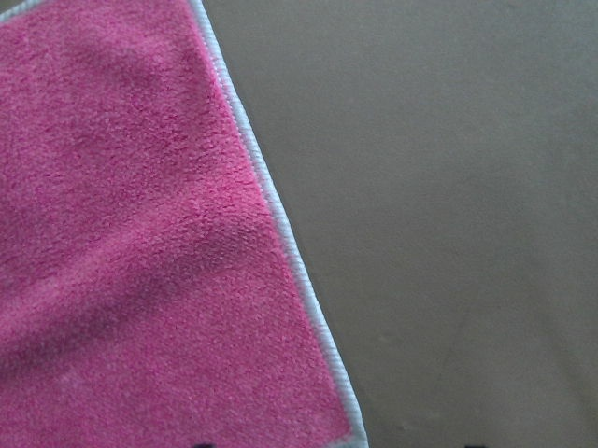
What's the distance from my viewpoint to the surface at (x=196, y=216)? Use a full sentence. Answer: The range from the camera to the surface at (x=196, y=216) is 18.5 cm.
Given 40 cm, is the surface at (x=181, y=160) nearer the camera than that? Answer: Yes.
Between the surface at (x=575, y=395) and the surface at (x=38, y=142), what's closest to the camera? Use a full sentence. Answer: Of the surface at (x=575, y=395) and the surface at (x=38, y=142), the lower depth value goes to the surface at (x=575, y=395).
Depth reading at the surface at (x=368, y=229)? Use a full sentence. Answer: From the look of it, the surface at (x=368, y=229) is 18.2 cm from the camera.
I'd like the distance from the camera to the surface at (x=371, y=100). Use a full sentence. Answer: The camera sees the surface at (x=371, y=100) at a depth of 18.4 cm.
What distance is there between the surface at (x=371, y=100) and the surface at (x=38, y=142)? Use a full sentence. Answer: The vector from the surface at (x=371, y=100) to the surface at (x=38, y=142) has a length of 15.4 cm.
